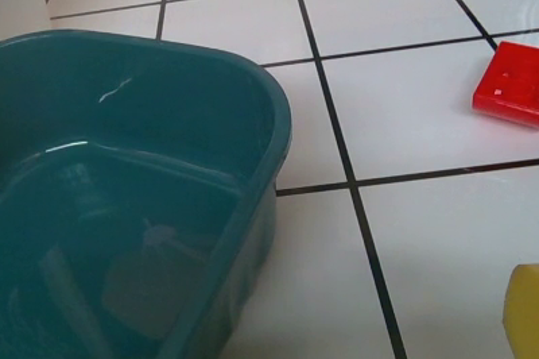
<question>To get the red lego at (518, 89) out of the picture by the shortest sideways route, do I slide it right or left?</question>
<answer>Right</answer>
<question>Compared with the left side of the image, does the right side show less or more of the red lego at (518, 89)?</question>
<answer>More</answer>
